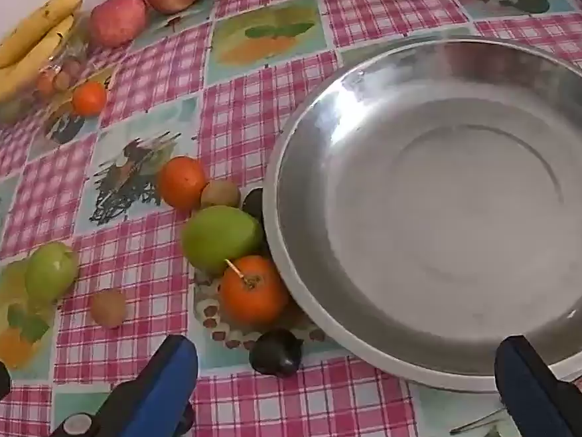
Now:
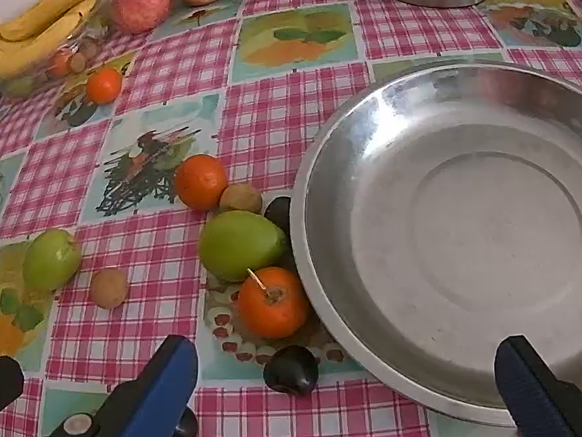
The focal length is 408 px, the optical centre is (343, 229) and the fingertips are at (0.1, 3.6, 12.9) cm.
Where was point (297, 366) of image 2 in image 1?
[279, 348]
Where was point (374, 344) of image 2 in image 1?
[351, 323]
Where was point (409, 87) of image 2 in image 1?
[373, 71]
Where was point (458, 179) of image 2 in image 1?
[431, 154]
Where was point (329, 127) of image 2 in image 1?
[297, 118]
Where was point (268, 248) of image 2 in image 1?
[245, 238]
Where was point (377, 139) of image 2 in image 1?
[345, 123]
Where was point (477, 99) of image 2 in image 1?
[443, 74]
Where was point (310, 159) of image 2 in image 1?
[279, 150]
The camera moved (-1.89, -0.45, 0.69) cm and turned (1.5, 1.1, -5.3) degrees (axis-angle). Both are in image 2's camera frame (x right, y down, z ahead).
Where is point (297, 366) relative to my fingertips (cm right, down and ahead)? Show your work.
Match in image 1: (279, 348)
Lens distortion: small
Without the rotation = (279, 348) rotated by (-1.5, -1.1, 5.3) degrees = (259, 353)
Shift in x = 259 - 297 = -38 px
Pixels from centre = 259 - 343 = -84 px
Depth = (focal length * move right - pixels from centre * move ahead) / shift = (408 * (-1.89) - (-84) * 0.69) / (-38) = (-771.12 - (-57.96)) / (-38) = -713.16 / (-38) = 18.8 cm
Right of the camera: about -2.2 cm
Down from the camera: about 6.6 cm
Offset = (right, down, depth) - fingertips = (-2.2, 6.6, 18.8) - (0.1, 3.6, 12.9) = (-2.3, 3.0, 5.9) cm
Between the fingers? no
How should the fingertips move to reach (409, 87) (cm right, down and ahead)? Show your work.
Match in image 1: (373, 71)
Lens distortion: small
Without the rotation = (373, 71) rotated by (-1.5, -1.1, 5.3) degrees = (379, 86)
Shift in x = 379 - 409 = -30 px
Pixels from centre = 379 - 343 = 36 px
Depth = (focal length * move right - pixels from centre * move ahead) / shift = (408 * (-1.89) - 36 * 0.69) / (-30) = (-771.12 - 24.84) / (-30) = -795.96 / (-30) = 26.5 cm
Right of the camera: about 4.5 cm
Down from the camera: about -9.7 cm
Offset = (right, down, depth) - fingertips = (4.5, -9.7, 26.5) - (0.1, 3.6, 12.9) = (4.4, -13.3, 13.6) cm
Between the fingers? no
